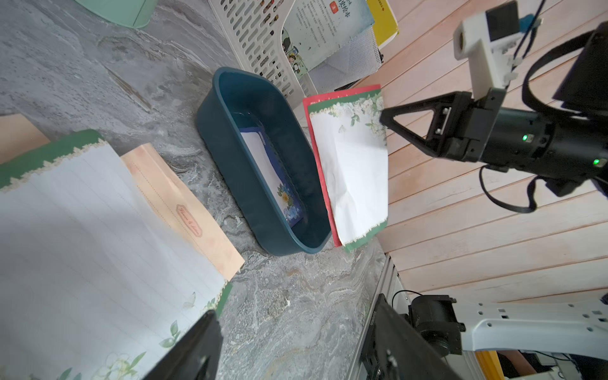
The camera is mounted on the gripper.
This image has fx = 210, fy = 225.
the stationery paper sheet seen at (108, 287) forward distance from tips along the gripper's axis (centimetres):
3.5
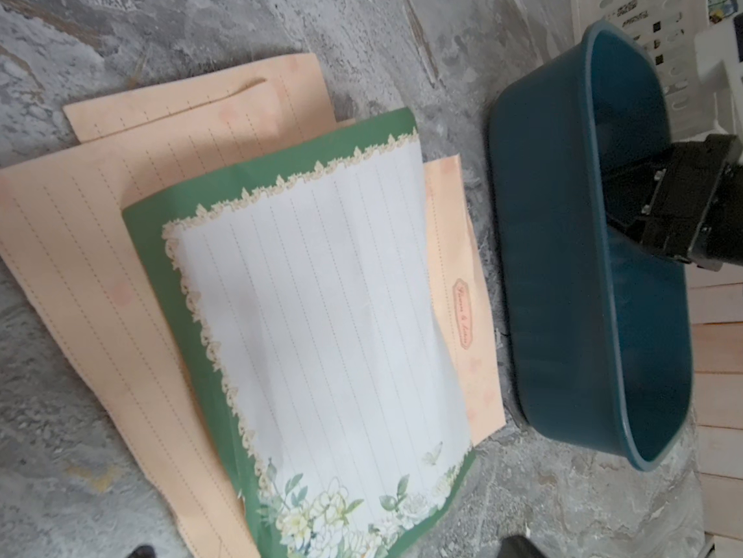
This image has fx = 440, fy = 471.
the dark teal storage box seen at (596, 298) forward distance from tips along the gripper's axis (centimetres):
14.1
